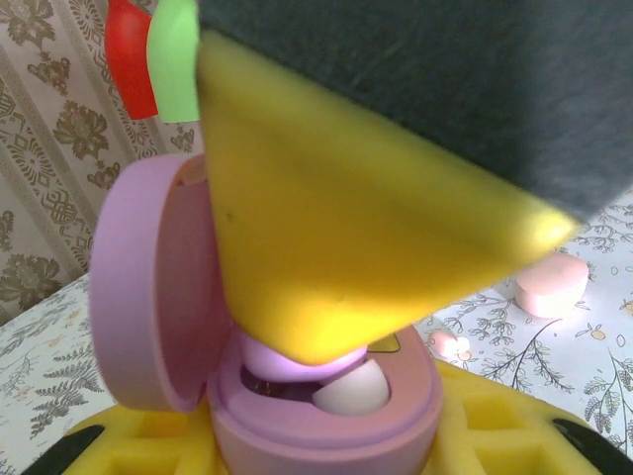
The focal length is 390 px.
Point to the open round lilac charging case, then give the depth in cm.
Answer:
(326,440), 4.8 cm

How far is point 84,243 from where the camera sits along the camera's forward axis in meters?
0.51

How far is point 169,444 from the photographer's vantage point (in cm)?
5.6

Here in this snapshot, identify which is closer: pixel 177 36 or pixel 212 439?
pixel 212 439

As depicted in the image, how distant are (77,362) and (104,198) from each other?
0.833 feet

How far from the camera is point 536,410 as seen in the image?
6.2 centimetres

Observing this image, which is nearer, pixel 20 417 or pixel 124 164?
pixel 20 417

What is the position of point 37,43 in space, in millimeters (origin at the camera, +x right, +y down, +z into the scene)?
(-326, -224, 439)

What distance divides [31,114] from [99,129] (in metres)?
0.08

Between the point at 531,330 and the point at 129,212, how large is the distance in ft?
0.97

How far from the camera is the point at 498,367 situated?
0.829 ft

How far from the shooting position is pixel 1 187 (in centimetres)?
42.7

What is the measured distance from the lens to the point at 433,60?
0.03 m

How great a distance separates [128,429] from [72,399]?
0.31 m

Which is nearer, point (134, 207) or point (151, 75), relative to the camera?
point (134, 207)

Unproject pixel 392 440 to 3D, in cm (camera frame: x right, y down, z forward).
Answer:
(0.9, 2.6, 5.0)

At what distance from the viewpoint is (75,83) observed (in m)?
0.48

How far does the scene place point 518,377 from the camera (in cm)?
24.4
